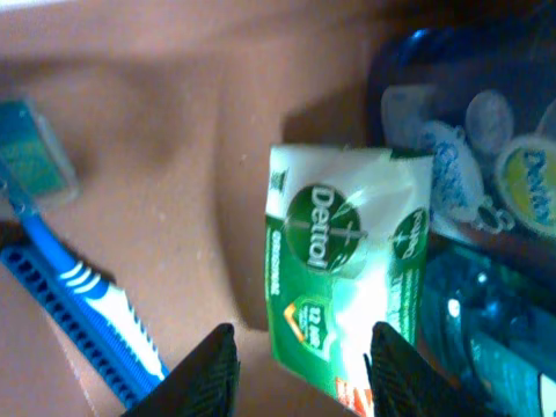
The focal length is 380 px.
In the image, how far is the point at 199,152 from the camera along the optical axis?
14.3 cm

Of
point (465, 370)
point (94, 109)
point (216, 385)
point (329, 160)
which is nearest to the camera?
point (216, 385)

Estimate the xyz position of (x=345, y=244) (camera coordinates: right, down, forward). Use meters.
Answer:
(0.020, 0.011, 0.110)

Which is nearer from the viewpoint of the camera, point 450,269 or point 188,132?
point 188,132

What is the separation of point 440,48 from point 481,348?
107mm

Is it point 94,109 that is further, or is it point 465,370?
point 465,370

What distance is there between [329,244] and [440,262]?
0.275 ft

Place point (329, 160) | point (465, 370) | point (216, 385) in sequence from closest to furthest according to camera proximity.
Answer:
point (216, 385), point (329, 160), point (465, 370)

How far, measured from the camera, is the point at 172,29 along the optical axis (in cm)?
13.2

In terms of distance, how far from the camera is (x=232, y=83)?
140 millimetres

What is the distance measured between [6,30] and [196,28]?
0.058 meters

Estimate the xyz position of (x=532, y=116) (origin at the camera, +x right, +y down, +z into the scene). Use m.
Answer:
(0.052, -0.019, 0.073)

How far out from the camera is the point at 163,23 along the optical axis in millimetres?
131

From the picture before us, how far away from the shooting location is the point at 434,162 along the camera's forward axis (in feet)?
0.365

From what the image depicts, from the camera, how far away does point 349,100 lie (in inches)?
5.88

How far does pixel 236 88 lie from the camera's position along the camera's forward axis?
0.140 meters

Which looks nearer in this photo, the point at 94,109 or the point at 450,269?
the point at 94,109

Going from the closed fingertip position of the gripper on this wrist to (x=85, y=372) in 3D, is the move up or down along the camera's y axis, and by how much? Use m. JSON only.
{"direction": "down", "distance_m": 0.029}

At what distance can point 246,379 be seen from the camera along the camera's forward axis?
0.166 meters

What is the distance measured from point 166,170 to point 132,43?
0.044m

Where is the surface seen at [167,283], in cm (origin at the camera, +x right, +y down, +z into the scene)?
(-4.3, 2.9, 15.0)

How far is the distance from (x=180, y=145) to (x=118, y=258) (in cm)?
4.8

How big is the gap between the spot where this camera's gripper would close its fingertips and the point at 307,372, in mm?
43

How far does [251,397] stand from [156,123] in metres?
0.123

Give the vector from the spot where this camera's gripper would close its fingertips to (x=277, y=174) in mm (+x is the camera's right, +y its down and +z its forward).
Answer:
(-6, -45, 32)

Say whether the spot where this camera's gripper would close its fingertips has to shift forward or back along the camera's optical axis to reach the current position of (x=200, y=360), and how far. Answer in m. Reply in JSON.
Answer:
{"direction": "back", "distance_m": 0.021}

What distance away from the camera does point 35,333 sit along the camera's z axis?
13.8 centimetres
